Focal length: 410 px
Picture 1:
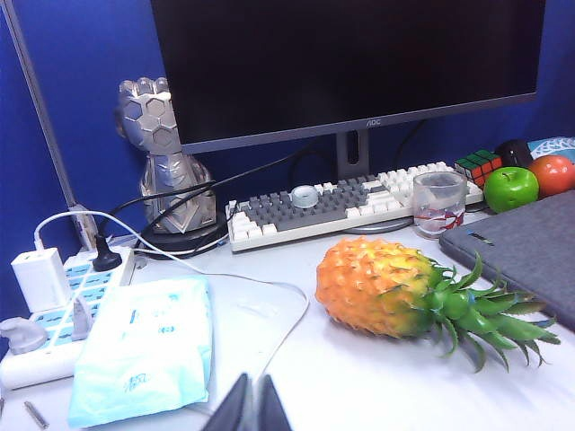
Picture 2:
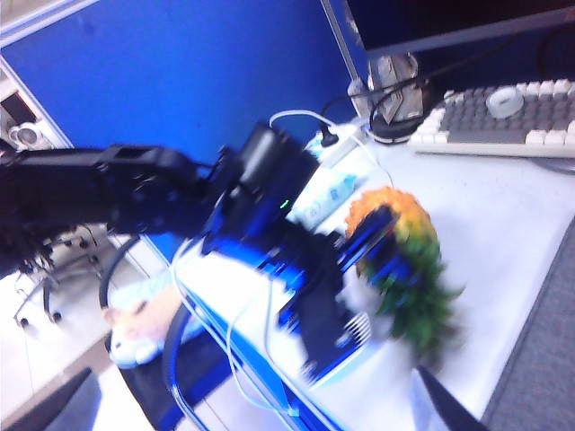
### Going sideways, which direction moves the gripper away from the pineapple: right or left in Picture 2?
left

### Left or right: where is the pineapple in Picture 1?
right

